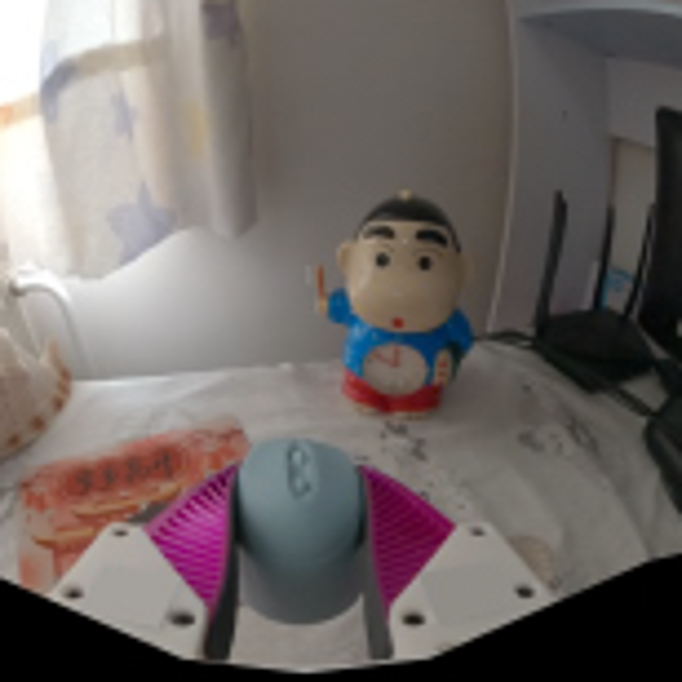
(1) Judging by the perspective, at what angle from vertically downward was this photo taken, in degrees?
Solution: 56 degrees
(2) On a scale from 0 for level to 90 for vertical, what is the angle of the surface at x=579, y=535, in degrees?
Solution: 0 degrees
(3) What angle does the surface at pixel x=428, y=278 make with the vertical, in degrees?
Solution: 24 degrees
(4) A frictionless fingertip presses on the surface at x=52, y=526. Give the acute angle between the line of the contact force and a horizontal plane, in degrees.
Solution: 89 degrees
